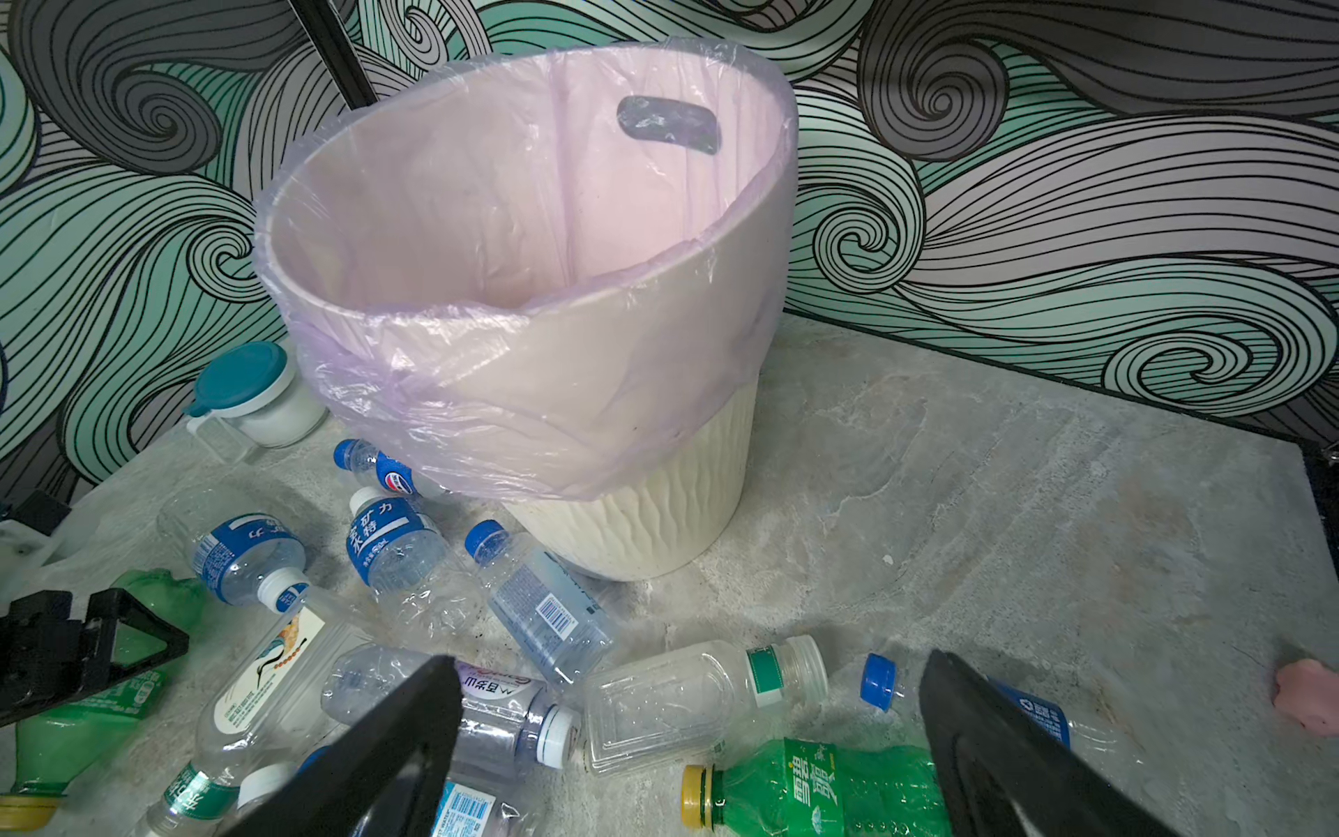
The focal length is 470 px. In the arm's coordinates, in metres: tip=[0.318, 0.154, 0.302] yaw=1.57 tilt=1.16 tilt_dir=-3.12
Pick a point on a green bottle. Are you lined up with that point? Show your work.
Green bottle: pixel (806, 789)
Going straight down, the gripper lands at: (710, 778)
Gap right in the image ≈ 0.057 m
Gap up in the image ≈ -0.007 m
Image right, in the arm's axes = (cos(yaw), sin(yaw)) = (cos(1.57), sin(1.57)) = (0.001, 1.000)
Image up, in the arm's axes = (-sin(yaw), cos(yaw)) = (-1.000, 0.001)
Move = gap right * image right + gap up * image up = 0.057 * (0.001, 1.000) + (-0.007) * (-1.000, 0.001) = (0.007, 0.057) m
Target = tip + move = (0.318, 0.154) + (0.007, 0.057) = (0.325, 0.211) m
Length of the move = sqrt(0.007^2 + 0.057^2) = 0.057 m
Lined up (within 0.02 m)? 0.057 >= 0.02, so no
